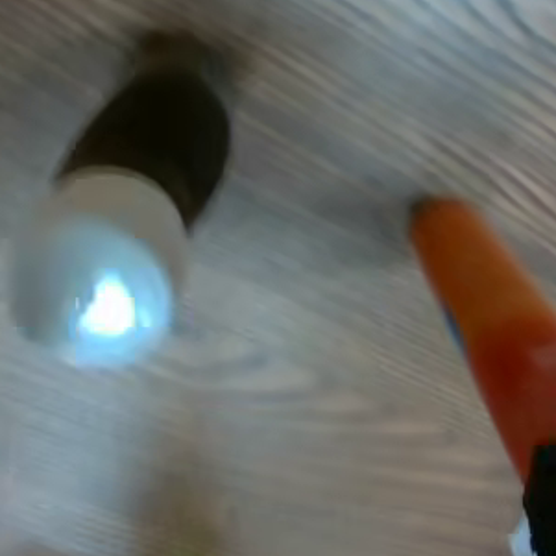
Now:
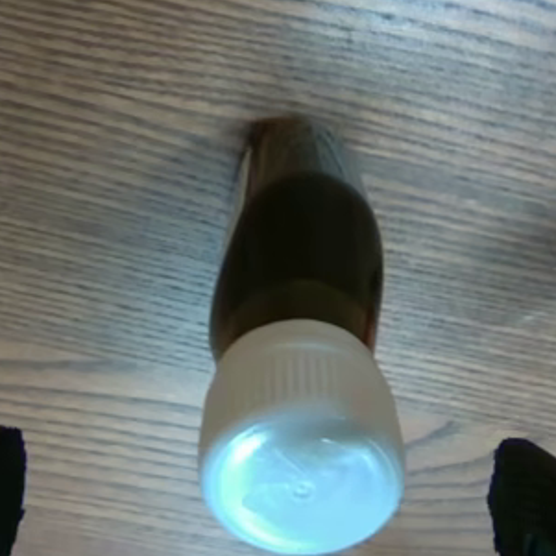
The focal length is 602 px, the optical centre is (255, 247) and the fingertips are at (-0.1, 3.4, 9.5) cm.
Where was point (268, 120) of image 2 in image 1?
[163, 33]
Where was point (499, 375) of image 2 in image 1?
[311, 320]
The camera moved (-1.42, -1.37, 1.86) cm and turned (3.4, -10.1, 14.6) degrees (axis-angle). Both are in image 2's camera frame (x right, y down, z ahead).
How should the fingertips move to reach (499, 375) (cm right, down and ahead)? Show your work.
Match in image 1: (311, 320)
Lens distortion: small
Without the rotation = (311, 320) rotated by (-3.4, 10.1, -14.6) degrees = (443, 328)
Shift in x = 443 − 499 = -56 px
Pixels from centre = 443 − 255 = 188 px
Depth = (focal length × move right − pixels from centre × move ahead) / shift = (602 × (-1.42) − 188 × 1.86) / (-56) = (-854.84 − 349.68) / (-56) = -1204.52 / (-56) = 21.5 cm
Right of the camera = (x − centre x) × depth / focal length = (499 − 255) × 21.5 / 602 = 8.7 cm
Down from the camera = (y − centre y) × depth / focal length = (375 − 247) × 21.5 / 602 = 4.6 cm
From the fingertips = (right, down, depth) − fingertips = (8.7, 4.6, 21.5) − (-0.1, 3.4, 9.5) = (8.8, 1.2, 12.0) cm
Between the fingers? no
